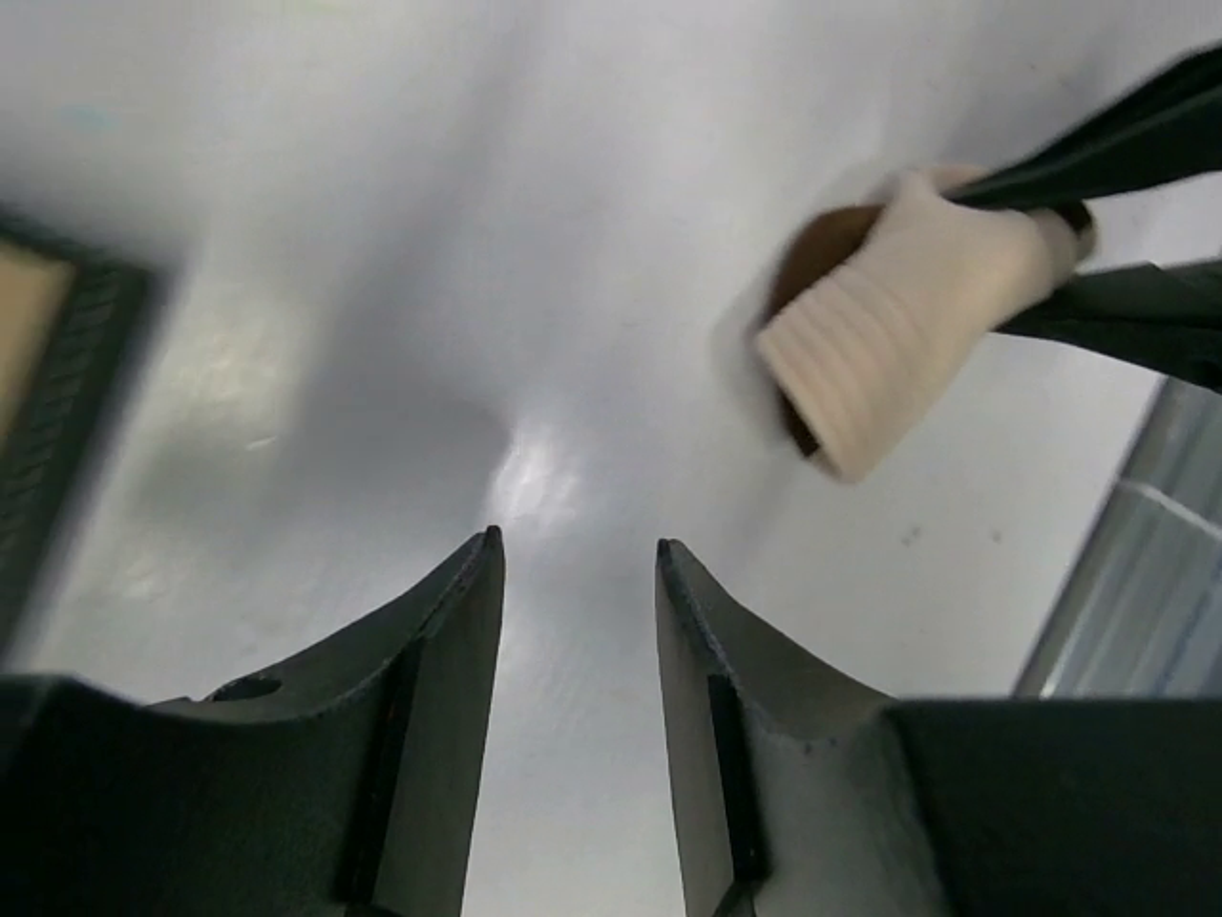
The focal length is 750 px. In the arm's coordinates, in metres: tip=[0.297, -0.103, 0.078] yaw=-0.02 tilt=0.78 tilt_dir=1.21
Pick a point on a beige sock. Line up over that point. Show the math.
Beige sock: at (867, 348)
Going straight down, the gripper lands at: (514, 488)
Error right in the image: about 0.087 m
Error up in the image: about 0.041 m
Image right, in the arm's axes = (cos(yaw), sin(yaw)) = (cos(-0.02), sin(-0.02)) = (1.000, -0.020)
Image up, in the arm's axes = (-sin(yaw), cos(yaw)) = (0.020, 1.000)
Move = error right * image right + error up * image up = 0.087 * (1.000, -0.020) + 0.041 * (0.020, 1.000) = (0.088, 0.039) m
Target = tip + move = (0.297, -0.103) + (0.088, 0.039) = (0.385, -0.064) m
Length of the move = sqrt(0.088^2 + 0.039^2) = 0.096 m
Already lined up (within 0.02 m)? 0.096 >= 0.02, so no
